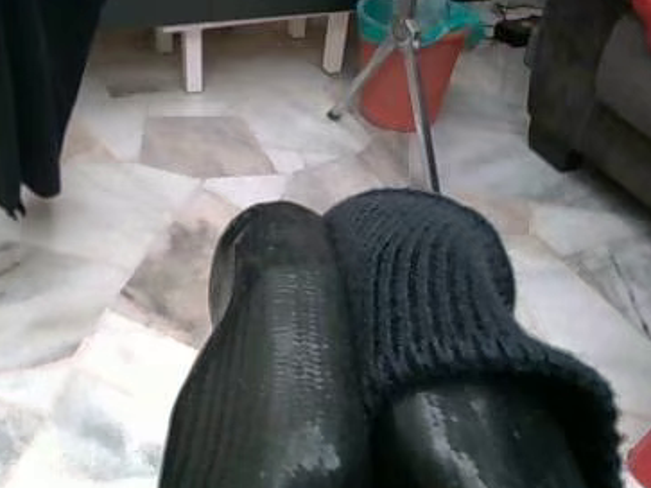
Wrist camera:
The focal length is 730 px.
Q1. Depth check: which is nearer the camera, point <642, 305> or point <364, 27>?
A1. Point <642, 305>

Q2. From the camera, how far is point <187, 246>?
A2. 1.25 m

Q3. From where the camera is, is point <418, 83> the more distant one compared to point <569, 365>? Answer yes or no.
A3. Yes

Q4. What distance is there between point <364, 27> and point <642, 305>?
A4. 0.74 m

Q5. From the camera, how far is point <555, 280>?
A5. 1.29 m

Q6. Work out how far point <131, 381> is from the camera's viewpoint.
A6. 1.02 m

